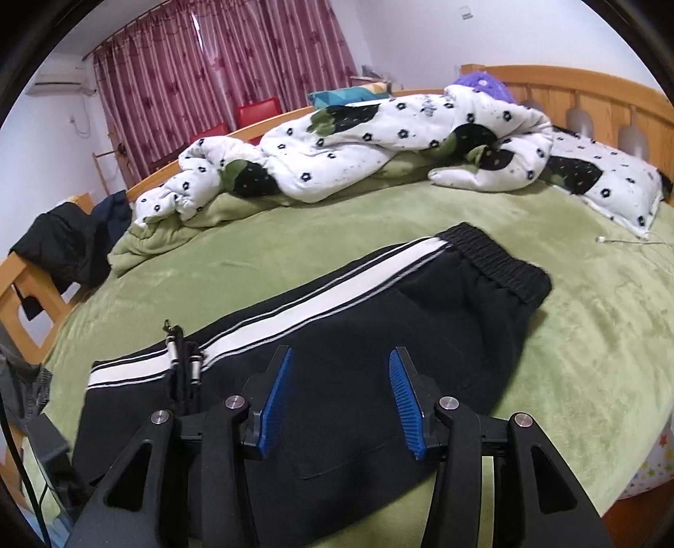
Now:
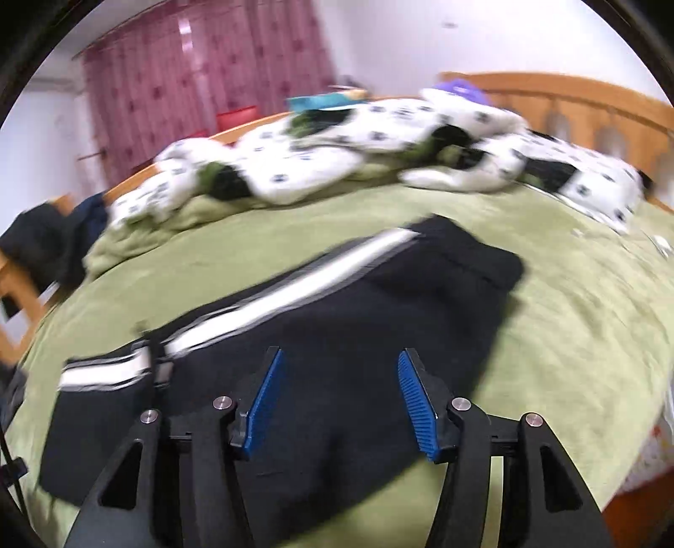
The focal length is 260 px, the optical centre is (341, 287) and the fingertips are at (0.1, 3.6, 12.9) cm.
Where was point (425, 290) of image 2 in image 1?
[453, 301]
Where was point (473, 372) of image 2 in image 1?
[495, 385]
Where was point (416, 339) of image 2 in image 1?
[442, 351]
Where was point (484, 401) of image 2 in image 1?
[503, 410]
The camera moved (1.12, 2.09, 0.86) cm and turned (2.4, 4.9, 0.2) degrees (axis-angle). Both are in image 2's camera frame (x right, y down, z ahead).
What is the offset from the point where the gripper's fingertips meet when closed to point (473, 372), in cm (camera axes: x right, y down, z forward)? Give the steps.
Match in image 1: (495, 385)
Lens distortion: too large to triangulate
Depth by eye ≈ 17.9 cm
Right of the camera ≈ 10.4 cm
Down from the camera ≈ 6.7 cm
From the fingertips = (right, down, depth) - fingertips = (10.4, 6.7, 17.9) - (0.1, 3.6, 12.9) = (10.3, 3.1, 5.0) cm
If I closed now, would that point be between the fingertips? no
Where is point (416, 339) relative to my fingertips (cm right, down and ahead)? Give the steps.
Match in image 1: (442, 351)
Lens distortion: too large to triangulate
Depth by eye ≈ 19.9 cm
Right of the camera ≈ 5.9 cm
Down from the camera ≈ 4.2 cm
From the fingertips = (right, down, depth) - fingertips = (5.9, 4.2, 19.9) - (0.1, 3.6, 12.9) = (5.8, 0.6, 7.0) cm
If I closed now, would that point be between the fingertips? no
